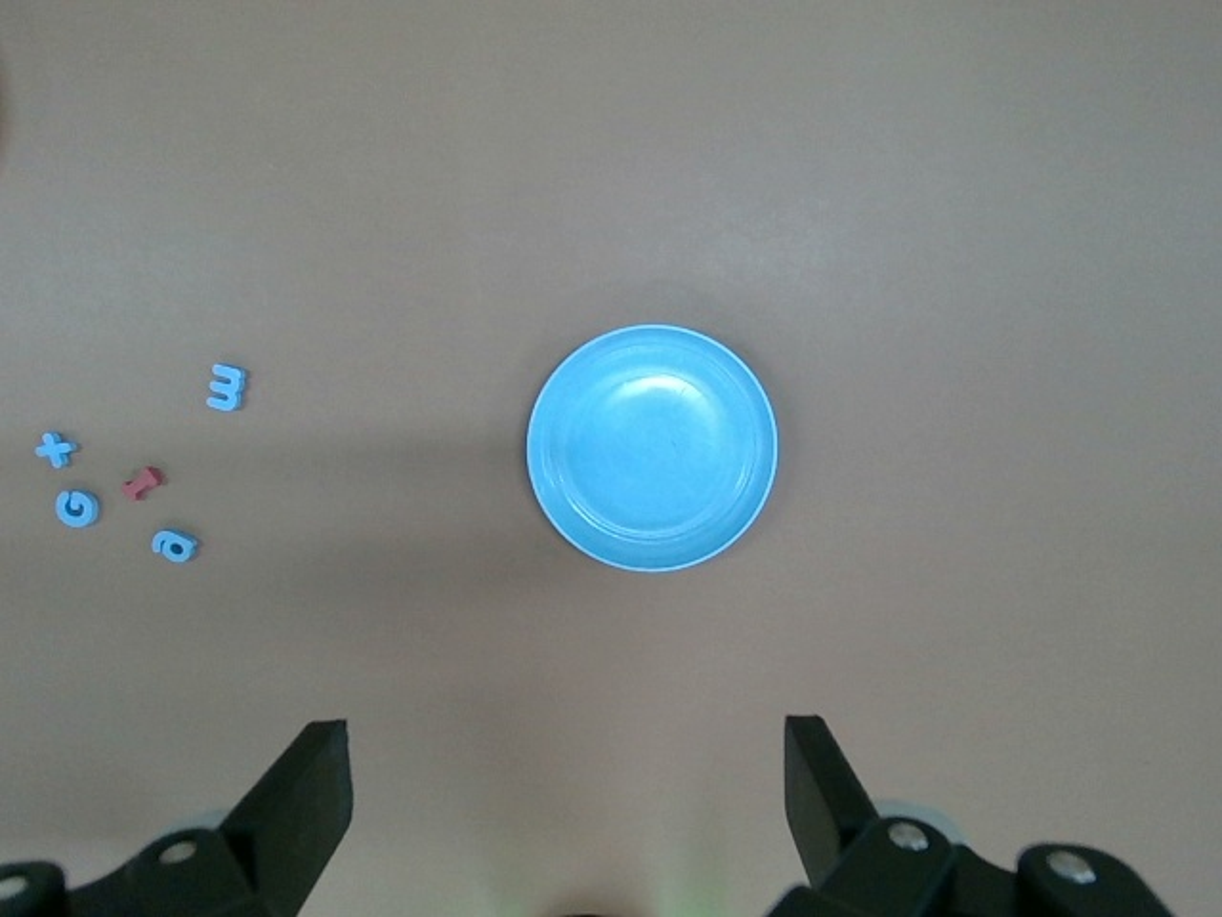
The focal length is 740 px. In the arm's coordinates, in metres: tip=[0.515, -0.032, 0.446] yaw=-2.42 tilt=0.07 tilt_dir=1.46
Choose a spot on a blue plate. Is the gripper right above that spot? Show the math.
Blue plate: pixel (652, 438)
Spot straight below the gripper: (624, 446)
Gap right in the picture ~ 0.022 m
Gap up in the picture ~ 0.006 m
Picture right, in the arm's axes = (cos(yaw), sin(yaw)) = (cos(-2.42), sin(-2.42)) = (-0.751, -0.661)
Picture up, in the arm's axes = (-sin(yaw), cos(yaw)) = (0.661, -0.751)
Move = gap right * picture right + gap up * picture up = 0.022 * (-0.751, -0.661) + 0.006 * (0.661, -0.751) = (-0.013, -0.019) m
Goal = tip + move = (0.515, -0.032) + (-0.013, -0.019) = (0.502, -0.051) m
Distance to move = sqrt((-0.013)**2 + (-0.019)**2) = 0.023 m
Lined up (within 0.02 m)? 0.023 >= 0.02, so no
